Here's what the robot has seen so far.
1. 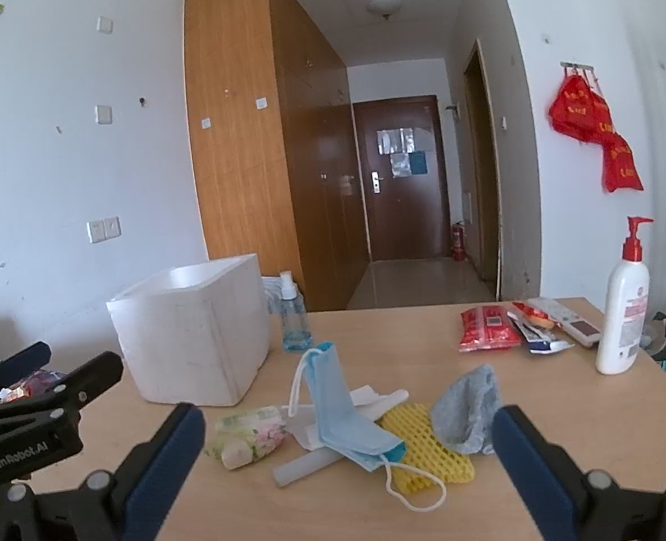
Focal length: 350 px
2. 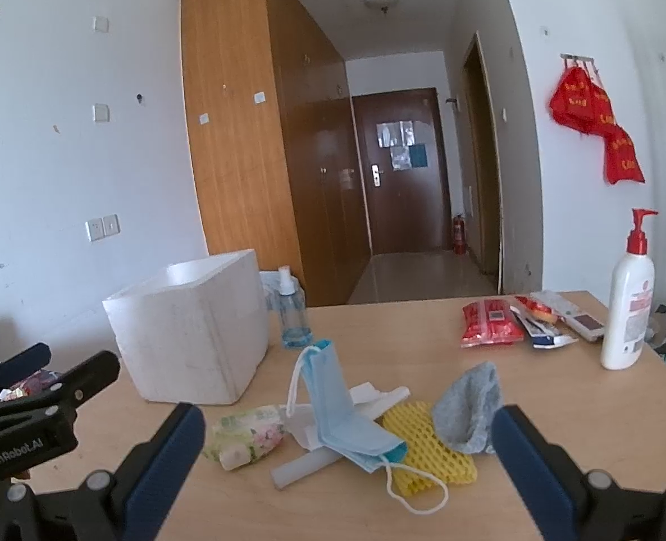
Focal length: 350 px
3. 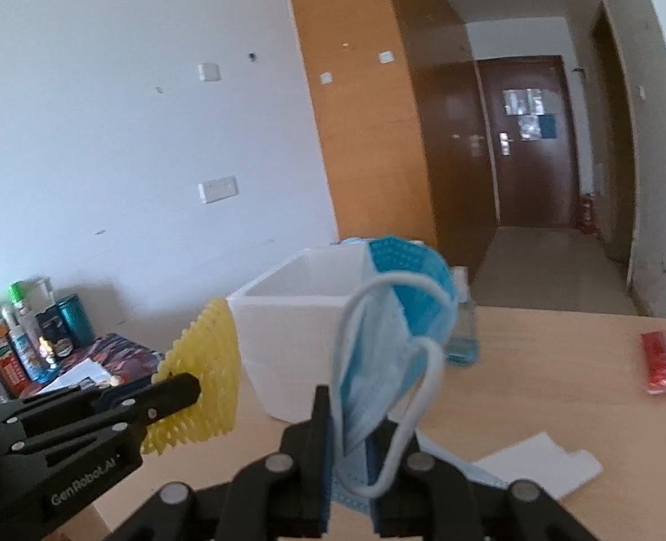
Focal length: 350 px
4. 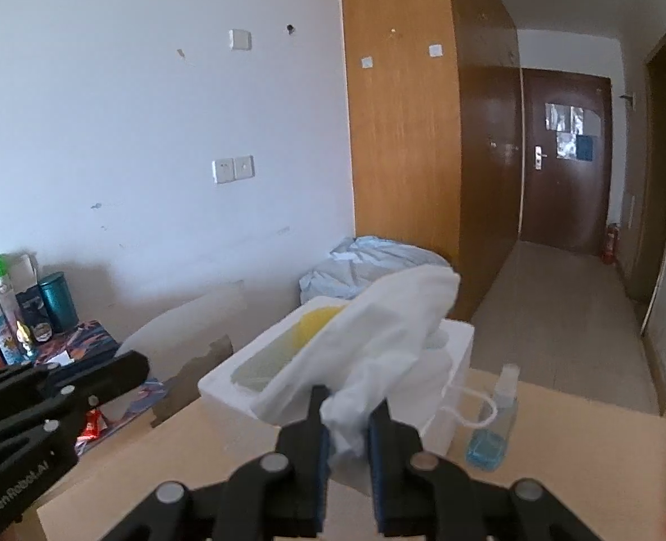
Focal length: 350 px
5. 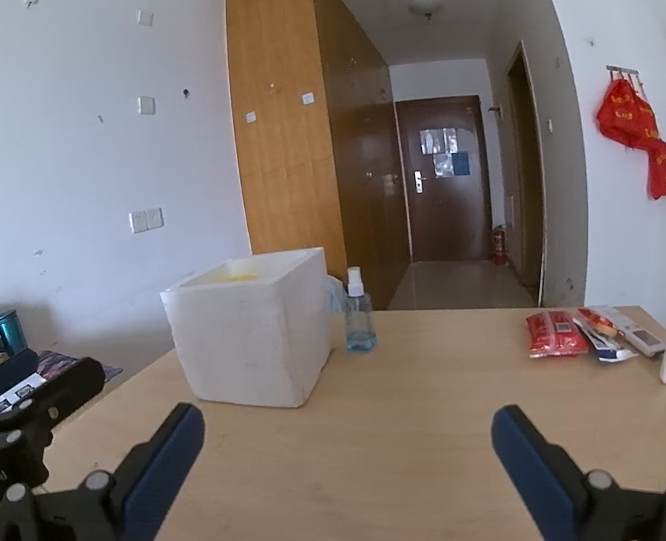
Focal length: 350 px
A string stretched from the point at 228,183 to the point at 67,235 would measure 102 centimeters.
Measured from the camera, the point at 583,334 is 41 centimeters away.
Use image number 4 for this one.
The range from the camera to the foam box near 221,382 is 24 centimeters.
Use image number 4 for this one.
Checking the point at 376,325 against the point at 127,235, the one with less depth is the point at 376,325.
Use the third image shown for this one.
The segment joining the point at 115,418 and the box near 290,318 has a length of 19 centimeters.
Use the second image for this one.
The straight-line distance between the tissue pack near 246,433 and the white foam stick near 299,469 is 6 centimeters.
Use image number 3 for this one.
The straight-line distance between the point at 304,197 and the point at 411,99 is 74 centimeters.
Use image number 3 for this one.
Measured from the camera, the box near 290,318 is 30 centimeters away.
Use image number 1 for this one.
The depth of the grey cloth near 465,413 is 28 centimeters.
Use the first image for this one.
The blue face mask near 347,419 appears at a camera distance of 31 centimeters.
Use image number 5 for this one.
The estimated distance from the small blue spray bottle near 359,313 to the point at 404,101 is 394 centimeters.
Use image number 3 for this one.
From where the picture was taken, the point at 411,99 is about 148 centimeters away.
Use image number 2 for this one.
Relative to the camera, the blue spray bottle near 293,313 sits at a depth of 52 centimeters.
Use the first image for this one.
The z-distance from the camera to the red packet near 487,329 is 43 centimeters.
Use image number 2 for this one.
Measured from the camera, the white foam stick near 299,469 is 27 centimeters away.
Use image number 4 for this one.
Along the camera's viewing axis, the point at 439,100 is 135 centimeters out.
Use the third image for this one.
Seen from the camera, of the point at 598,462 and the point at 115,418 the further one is the point at 598,462.
